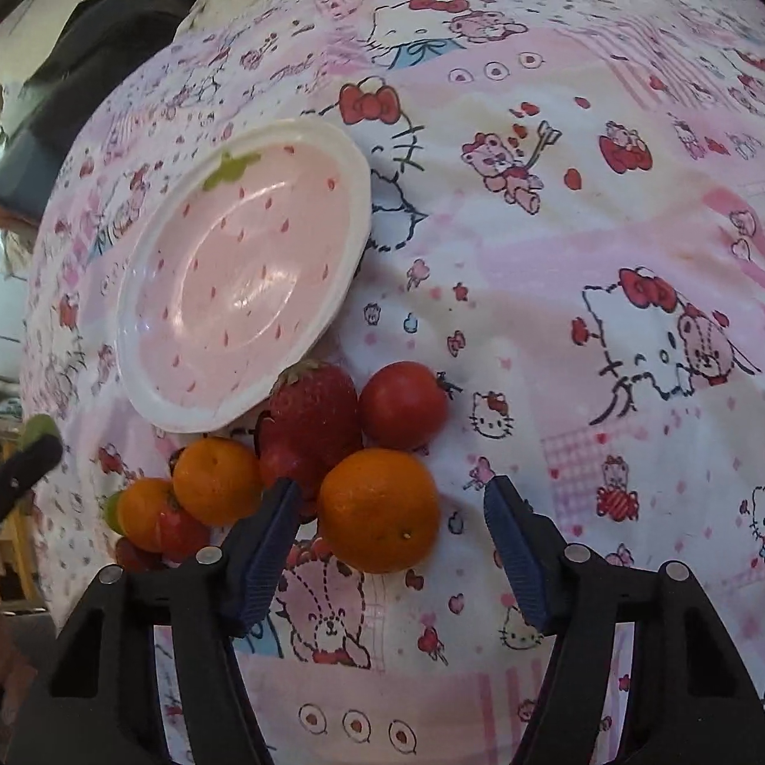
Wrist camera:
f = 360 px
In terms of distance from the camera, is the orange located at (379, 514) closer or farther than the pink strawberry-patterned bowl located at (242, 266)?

closer

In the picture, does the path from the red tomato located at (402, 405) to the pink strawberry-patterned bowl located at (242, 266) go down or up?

up

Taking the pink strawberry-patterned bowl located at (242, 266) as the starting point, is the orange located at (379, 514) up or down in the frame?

down

